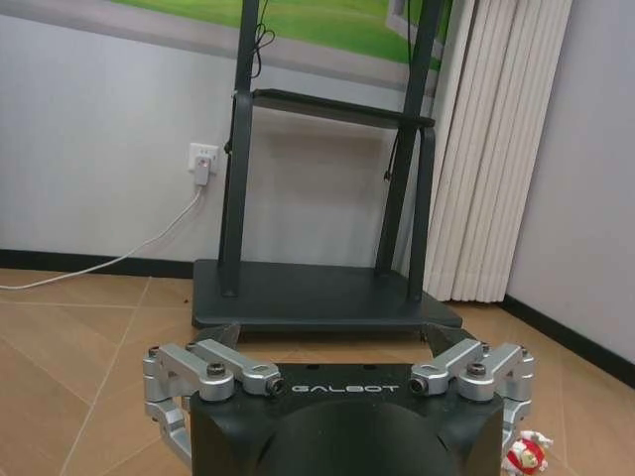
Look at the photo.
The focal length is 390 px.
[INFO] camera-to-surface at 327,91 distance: 121.9 cm.
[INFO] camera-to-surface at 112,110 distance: 110.0 cm.
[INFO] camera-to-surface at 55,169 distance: 110.6 cm.
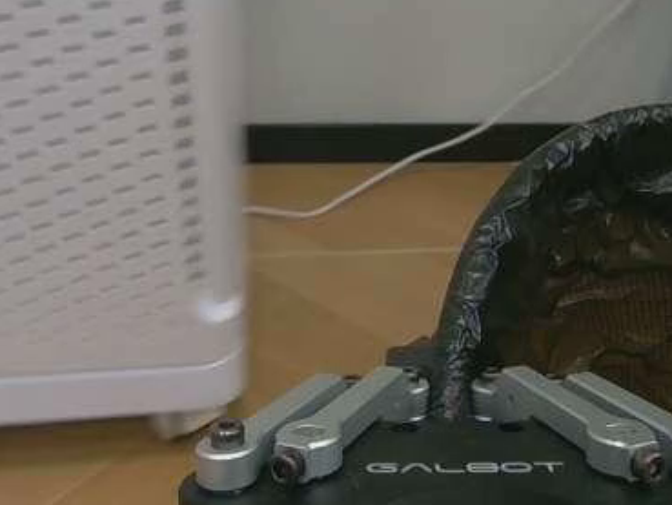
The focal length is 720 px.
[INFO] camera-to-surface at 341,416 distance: 16.6 cm.
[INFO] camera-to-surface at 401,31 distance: 92.7 cm.
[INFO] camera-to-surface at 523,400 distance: 17.3 cm.
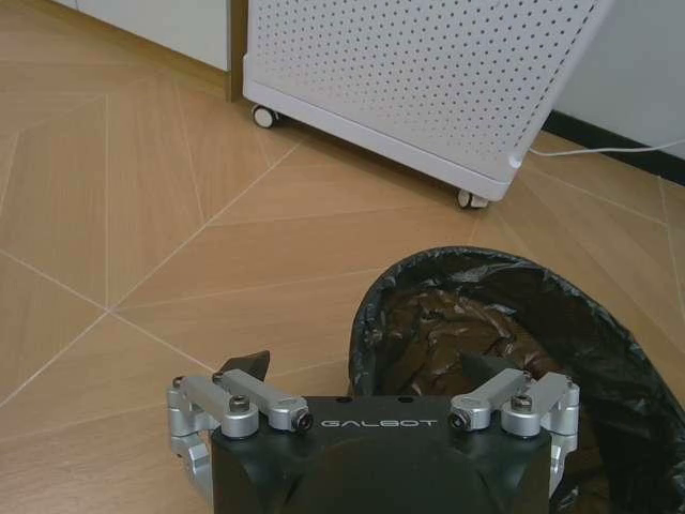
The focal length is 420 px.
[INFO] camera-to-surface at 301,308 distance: 60.7 cm.
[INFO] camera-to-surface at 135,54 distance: 100.7 cm.
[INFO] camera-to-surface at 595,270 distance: 79.5 cm.
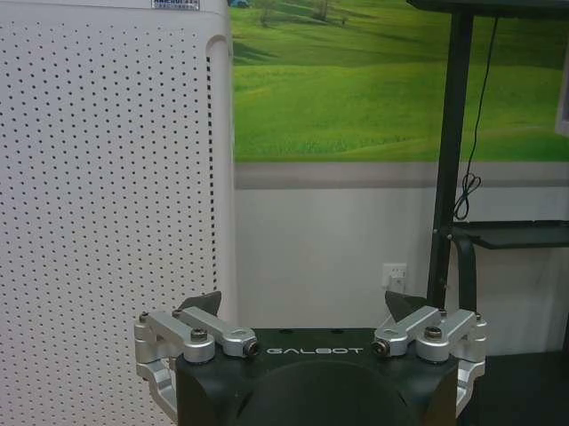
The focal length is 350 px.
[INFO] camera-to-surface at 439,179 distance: 102.5 cm.
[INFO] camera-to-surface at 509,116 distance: 112.1 cm.
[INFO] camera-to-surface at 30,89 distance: 51.5 cm.
